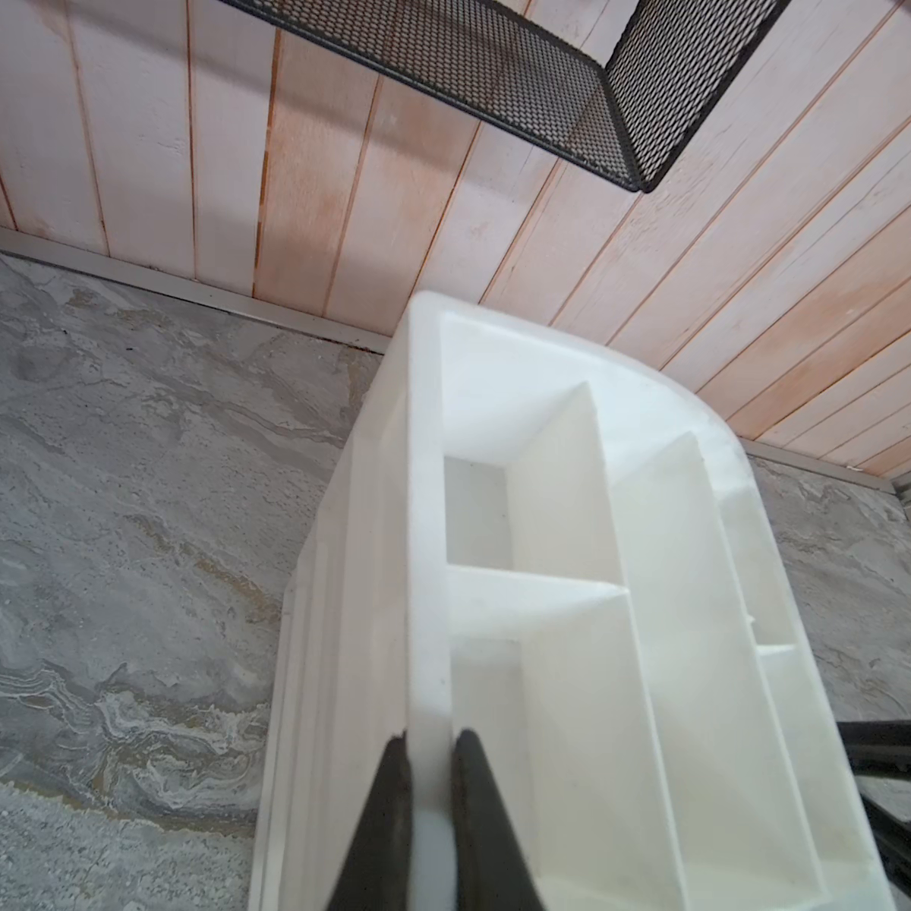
The white organizer near 539,586 lies ahead of the gripper tips, along the gripper axis, by 5.5 cm.
For the fingers to line up with the white organizer near 539,586, the hand should shift 3.1 cm to the right.
